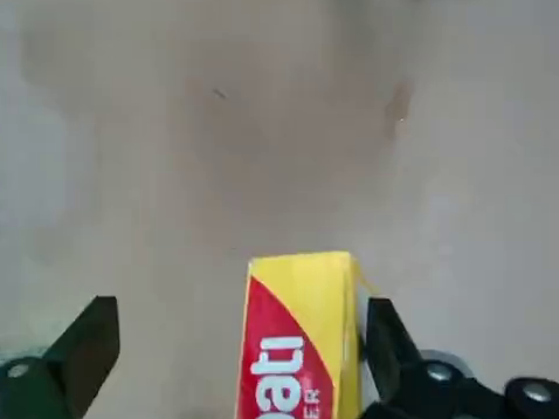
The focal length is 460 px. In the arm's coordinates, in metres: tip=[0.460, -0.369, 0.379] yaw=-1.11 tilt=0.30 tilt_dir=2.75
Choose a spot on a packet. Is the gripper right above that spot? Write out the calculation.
Packet: pixel (296, 342)
Spot straight below the gripper: (344, 100)
Offset right in the image ~ 0.022 m (measured in the arm's xy plane; from this camera angle, the point appears left of the landing spot)
Offset up in the image ~ 0.004 m
Image right, in the arm's axes = (cos(yaw), sin(yaw)) = (cos(-1.11), sin(-1.11)) = (0.445, -0.896)
Image up, in the arm's axes = (-sin(yaw), cos(yaw)) = (0.896, 0.445)
Move = offset right * image right + offset up * image up = 0.022 * (0.445, -0.896) + 0.004 * (0.896, 0.445) = (0.013, -0.018) m
New position = tip + move = (0.460, -0.369) + (0.013, -0.018) = (0.473, -0.387) m
Distance to move = sqrt(0.013**2 + (-0.018)**2) = 0.022 m
Lined up (within 0.02 m)? 0.022 >= 0.02, so no
